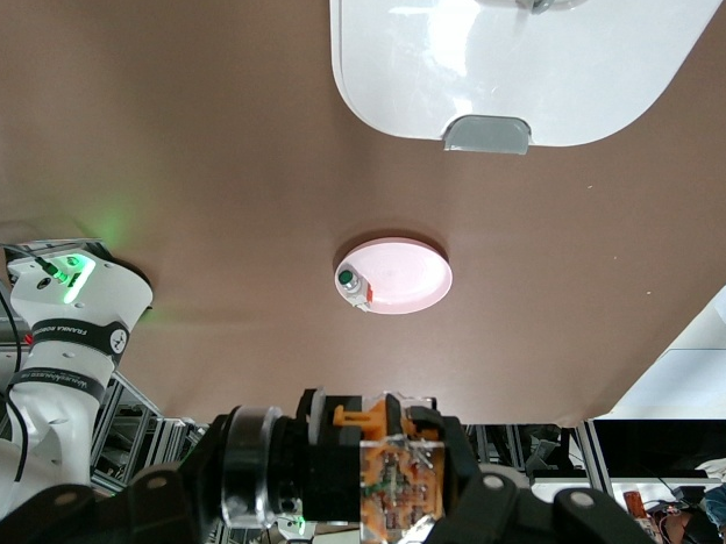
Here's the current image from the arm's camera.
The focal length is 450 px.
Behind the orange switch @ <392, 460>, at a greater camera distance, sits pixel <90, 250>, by 562 millimeters.
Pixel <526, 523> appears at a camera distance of 102 millimeters.
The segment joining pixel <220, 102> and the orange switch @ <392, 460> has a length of 468 millimeters.
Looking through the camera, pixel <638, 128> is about 504 millimeters away.
